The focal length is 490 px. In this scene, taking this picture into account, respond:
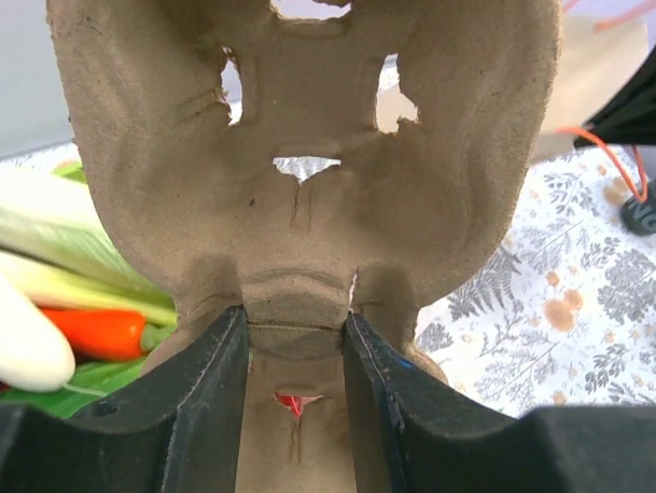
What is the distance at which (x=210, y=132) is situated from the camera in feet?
0.458

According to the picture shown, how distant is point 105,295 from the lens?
16.18 inches

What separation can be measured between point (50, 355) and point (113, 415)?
12.95 inches

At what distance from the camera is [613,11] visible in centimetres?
88.9

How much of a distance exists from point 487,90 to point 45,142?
0.624 metres

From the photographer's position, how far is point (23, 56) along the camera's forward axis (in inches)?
19.08

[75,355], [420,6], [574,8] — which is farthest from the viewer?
[574,8]

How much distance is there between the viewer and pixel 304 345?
0.464 feet

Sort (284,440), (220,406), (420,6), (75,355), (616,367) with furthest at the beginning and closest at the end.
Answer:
(616,367), (75,355), (284,440), (420,6), (220,406)

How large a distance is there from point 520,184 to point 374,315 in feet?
0.180

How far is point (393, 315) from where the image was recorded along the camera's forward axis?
14.2 centimetres

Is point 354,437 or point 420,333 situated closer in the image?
point 354,437

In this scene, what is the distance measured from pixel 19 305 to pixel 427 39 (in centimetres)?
34.8

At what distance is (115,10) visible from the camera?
10.2cm

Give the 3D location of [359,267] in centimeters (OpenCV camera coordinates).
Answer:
(0.9, 0.6, 13.7)

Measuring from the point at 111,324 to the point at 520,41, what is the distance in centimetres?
37.7

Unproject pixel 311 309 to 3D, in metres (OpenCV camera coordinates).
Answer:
(-0.005, 0.018, 0.135)

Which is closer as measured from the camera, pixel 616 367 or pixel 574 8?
pixel 616 367

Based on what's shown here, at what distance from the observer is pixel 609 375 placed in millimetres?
649

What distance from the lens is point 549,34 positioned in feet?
0.322

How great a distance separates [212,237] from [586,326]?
0.671 metres

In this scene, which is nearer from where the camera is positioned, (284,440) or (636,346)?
(284,440)

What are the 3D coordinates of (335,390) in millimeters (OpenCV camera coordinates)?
(2, 46, 156)
